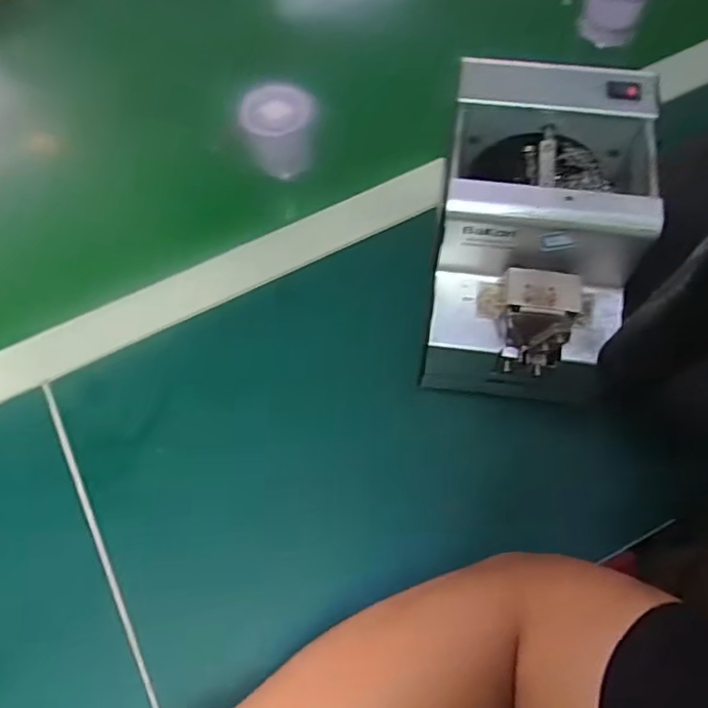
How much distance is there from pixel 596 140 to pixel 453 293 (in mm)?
136

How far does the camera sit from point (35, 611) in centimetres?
43.6

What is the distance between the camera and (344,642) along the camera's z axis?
0.349m

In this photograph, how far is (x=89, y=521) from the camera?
17.78 inches

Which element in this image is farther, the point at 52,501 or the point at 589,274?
the point at 52,501

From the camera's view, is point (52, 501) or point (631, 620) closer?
point (631, 620)

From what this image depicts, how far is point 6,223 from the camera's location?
141.0 cm

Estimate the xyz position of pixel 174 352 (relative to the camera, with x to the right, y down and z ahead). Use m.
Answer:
(-0.137, -0.001, 0.494)

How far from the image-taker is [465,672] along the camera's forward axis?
1.068 feet

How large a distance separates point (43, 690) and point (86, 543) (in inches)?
3.62

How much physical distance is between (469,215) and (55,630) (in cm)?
37.7

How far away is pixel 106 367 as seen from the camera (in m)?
0.497

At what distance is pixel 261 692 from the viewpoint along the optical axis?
342 mm

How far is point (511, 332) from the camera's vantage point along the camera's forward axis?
404 millimetres

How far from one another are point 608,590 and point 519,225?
0.659 ft

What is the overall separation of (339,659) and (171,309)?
0.963 feet

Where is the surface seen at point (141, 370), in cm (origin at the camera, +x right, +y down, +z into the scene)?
(-16.2, 1.3, 49.4)

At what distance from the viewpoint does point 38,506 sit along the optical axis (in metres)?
0.458

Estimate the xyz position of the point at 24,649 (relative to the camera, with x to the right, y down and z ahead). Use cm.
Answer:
(-21.8, 19.5, 42.7)

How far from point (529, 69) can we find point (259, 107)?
8.96 inches

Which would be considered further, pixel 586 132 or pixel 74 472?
pixel 74 472

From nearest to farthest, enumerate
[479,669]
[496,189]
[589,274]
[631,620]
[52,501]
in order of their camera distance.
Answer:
[631,620]
[479,669]
[496,189]
[589,274]
[52,501]

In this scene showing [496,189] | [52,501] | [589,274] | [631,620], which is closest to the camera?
[631,620]
